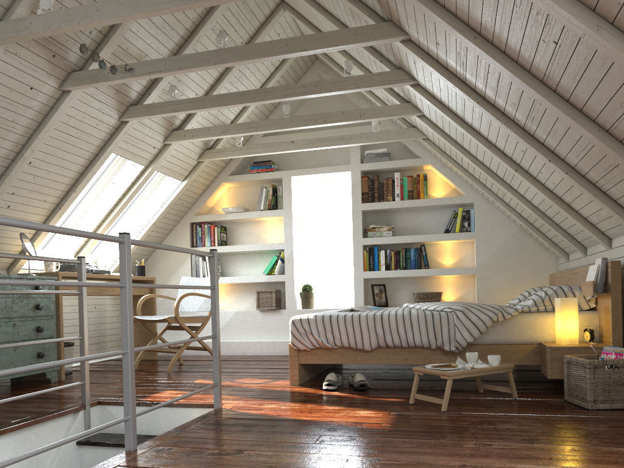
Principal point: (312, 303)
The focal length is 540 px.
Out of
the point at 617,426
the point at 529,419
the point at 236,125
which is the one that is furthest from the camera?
the point at 236,125

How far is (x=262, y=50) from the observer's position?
2.92 metres

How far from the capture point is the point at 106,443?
2.86 meters

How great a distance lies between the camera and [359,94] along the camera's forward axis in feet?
16.8

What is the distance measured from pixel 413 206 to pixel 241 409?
3.01 m

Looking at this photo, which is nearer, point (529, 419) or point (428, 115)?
point (529, 419)

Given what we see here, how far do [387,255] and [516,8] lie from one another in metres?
3.42

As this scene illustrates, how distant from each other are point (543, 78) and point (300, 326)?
193 centimetres

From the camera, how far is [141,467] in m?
1.82

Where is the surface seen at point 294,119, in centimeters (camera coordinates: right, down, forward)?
(-13, -142, 413)

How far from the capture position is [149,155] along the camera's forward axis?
4419mm

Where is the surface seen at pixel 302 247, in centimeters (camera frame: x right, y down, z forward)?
(-10, -58, 552)

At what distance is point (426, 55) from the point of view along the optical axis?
108 inches

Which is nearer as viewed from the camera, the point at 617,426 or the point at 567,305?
the point at 617,426

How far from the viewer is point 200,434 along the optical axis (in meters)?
2.24

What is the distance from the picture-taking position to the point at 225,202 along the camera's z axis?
573 cm

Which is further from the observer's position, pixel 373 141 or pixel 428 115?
pixel 373 141

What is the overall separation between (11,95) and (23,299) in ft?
4.25

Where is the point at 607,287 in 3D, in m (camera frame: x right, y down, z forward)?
(1.54, -0.09, 2.79)

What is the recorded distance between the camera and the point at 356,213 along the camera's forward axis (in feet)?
16.9

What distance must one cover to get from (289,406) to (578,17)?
2035 mm

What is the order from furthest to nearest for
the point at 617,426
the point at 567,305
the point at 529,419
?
the point at 567,305 → the point at 529,419 → the point at 617,426

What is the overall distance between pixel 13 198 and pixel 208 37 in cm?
179
